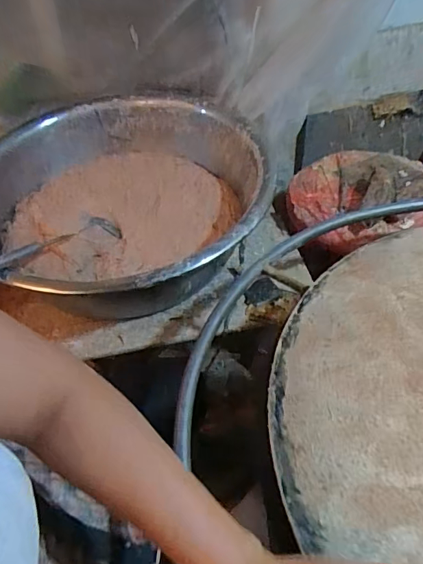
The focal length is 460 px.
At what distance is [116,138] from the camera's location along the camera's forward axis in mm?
1122

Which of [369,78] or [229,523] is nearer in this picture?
[229,523]

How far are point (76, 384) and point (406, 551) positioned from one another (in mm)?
317

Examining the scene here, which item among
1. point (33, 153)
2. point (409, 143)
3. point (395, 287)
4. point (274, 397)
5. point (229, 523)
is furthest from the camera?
point (409, 143)

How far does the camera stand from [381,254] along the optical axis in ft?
2.12

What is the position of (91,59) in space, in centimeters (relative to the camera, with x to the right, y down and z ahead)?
(-29.6, -54.6, 113.0)

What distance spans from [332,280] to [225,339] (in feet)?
3.07

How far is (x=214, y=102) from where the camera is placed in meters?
1.03

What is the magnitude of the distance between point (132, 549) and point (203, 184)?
73.9 centimetres

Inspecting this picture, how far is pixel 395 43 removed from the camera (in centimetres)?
109.6

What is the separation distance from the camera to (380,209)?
765mm

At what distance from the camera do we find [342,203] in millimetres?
964

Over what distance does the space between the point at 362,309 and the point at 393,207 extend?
0.27 meters

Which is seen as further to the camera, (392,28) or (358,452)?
(392,28)

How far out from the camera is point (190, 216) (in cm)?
96.9

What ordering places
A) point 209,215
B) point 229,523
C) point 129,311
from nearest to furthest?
point 229,523, point 129,311, point 209,215

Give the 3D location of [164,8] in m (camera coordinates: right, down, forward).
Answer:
(-0.109, -0.617, 1.054)

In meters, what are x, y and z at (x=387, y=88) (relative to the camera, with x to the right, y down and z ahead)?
(0.435, -0.479, 1.183)

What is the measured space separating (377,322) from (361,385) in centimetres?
9.3

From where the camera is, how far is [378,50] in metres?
1.09

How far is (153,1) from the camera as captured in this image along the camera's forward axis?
1.04 metres

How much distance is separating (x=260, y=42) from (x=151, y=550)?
1.05m

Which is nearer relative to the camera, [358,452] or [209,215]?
[358,452]
